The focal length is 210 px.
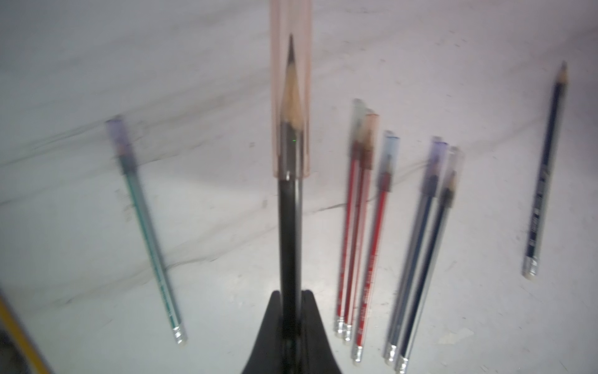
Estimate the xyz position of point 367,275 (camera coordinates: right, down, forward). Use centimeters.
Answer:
(6.9, 8.0, 19.8)

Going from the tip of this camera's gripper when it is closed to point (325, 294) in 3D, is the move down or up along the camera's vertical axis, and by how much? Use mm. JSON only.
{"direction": "down", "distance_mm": 48}

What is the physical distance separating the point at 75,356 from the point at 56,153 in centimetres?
18.4

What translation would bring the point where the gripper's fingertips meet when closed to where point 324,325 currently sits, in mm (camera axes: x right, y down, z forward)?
(29, 75, 105)

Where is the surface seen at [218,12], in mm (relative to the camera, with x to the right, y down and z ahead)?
(-69, -147, 192)

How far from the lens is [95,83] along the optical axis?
0.639 feet

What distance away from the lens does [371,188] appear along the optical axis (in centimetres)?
19.5

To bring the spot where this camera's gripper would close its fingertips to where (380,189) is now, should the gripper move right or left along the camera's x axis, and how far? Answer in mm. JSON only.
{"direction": "right", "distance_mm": 80}

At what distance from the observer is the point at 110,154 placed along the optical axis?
0.197 meters

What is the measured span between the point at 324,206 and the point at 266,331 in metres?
0.134

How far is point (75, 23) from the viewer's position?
193mm

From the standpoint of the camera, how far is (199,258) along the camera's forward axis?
0.199m

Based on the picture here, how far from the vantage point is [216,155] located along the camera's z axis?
19.6 cm

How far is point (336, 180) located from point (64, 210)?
259 mm

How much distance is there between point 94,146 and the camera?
197mm

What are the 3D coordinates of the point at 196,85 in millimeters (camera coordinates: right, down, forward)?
(-90, -85, 194)

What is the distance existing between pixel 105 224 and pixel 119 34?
0.166 m

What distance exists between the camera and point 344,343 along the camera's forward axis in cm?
20.0

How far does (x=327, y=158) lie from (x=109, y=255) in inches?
8.83

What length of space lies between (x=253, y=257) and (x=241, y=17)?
208 millimetres

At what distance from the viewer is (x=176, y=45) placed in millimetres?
193

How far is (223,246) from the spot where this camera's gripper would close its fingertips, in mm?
123
